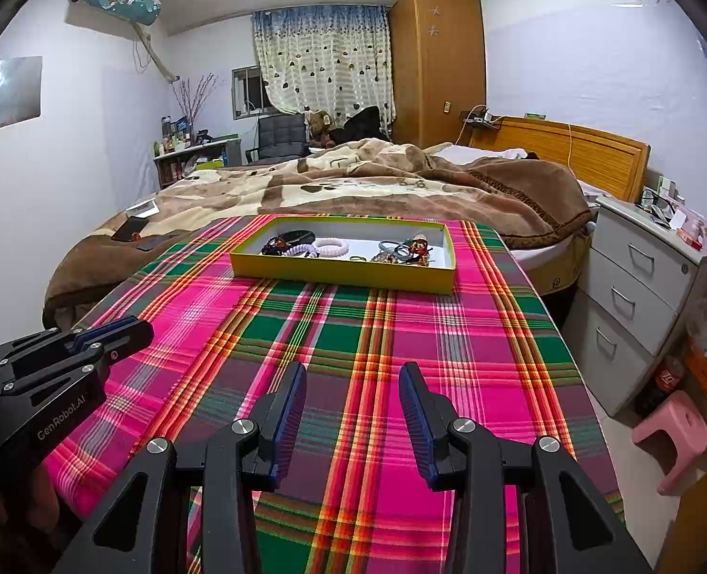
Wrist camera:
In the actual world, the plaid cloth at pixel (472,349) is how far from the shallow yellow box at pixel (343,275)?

Approx. 6.5 inches.

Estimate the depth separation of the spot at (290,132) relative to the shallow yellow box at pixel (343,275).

Approx. 80.7 inches.

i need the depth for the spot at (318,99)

Approx. 92.6 inches.

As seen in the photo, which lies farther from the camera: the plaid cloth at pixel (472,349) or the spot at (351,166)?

The spot at (351,166).

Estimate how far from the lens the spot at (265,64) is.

Approx. 81.6 inches.

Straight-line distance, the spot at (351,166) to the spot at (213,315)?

Approx. 45.2 inches.

